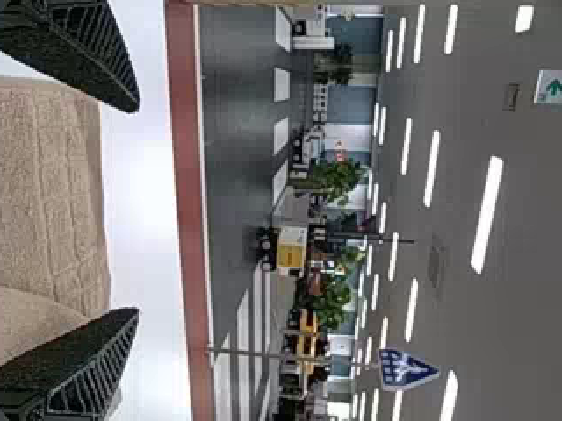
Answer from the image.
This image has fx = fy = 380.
* **more remote of the towel at x=41, y=192 and the spot at pixel x=525, y=362:** The spot at pixel x=525, y=362.
* **the spot at pixel x=14, y=155 ↔ the towel at x=41, y=192 distance:** 0.1 ft.
* **the spot at pixel x=520, y=225 depth (from camera):** 10.6 ft.
